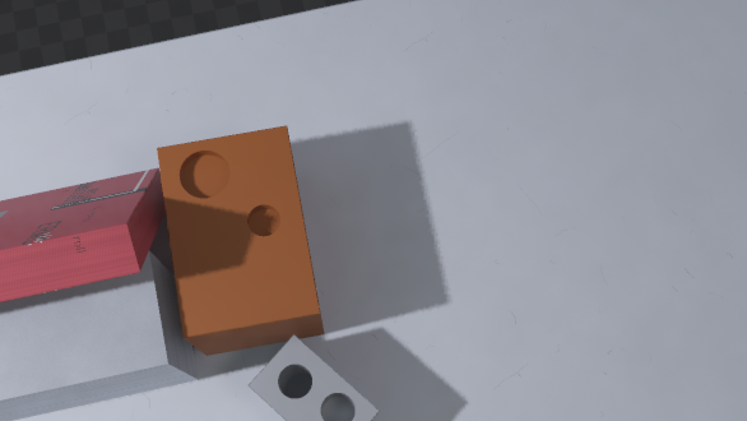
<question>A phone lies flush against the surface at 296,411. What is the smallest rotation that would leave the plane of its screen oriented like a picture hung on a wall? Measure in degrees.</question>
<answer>90 deg.</answer>
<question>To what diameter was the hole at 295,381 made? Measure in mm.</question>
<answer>19 millimeters.</answer>
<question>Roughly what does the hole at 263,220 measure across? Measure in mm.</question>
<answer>19 millimeters.</answer>
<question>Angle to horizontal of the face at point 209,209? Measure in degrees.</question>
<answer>0 deg.</answer>
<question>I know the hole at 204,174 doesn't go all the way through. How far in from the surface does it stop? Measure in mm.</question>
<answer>8 millimeters.</answer>
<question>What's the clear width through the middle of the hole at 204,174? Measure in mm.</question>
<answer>29 millimeters.</answer>
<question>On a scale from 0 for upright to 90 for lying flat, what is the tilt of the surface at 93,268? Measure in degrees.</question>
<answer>59 deg.</answer>
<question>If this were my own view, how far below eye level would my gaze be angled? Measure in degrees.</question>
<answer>73 deg.</answer>
